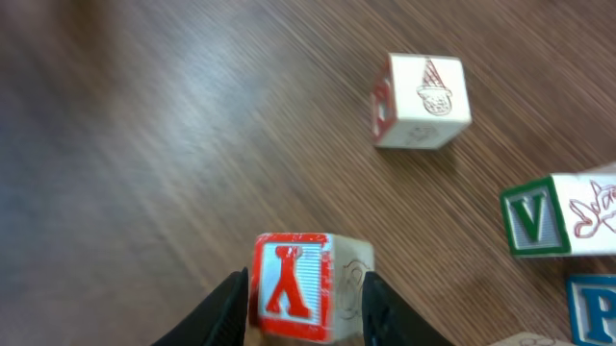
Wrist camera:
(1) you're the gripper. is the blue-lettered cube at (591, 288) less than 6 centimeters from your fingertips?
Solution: No
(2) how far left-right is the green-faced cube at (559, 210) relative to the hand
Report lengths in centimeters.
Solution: 9 centimeters right
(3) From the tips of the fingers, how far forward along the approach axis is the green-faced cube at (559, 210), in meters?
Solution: 0.03 meters
